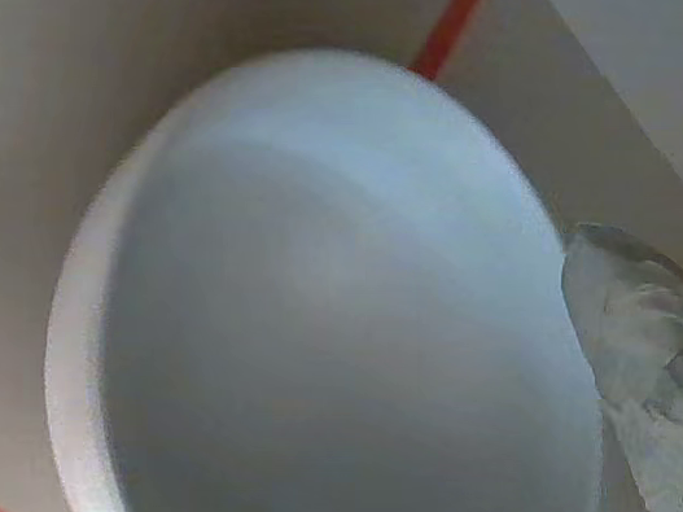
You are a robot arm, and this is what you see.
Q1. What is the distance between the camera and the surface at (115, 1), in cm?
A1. 19.7 centimeters.

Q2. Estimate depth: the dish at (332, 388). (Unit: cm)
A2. 17.9 centimeters.

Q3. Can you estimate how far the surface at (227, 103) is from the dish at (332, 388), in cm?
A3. 6.7 centimeters.

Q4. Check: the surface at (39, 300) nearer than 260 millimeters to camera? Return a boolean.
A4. True

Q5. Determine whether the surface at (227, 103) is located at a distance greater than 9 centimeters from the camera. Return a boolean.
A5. True

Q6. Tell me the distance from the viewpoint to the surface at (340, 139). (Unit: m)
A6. 0.174 meters.

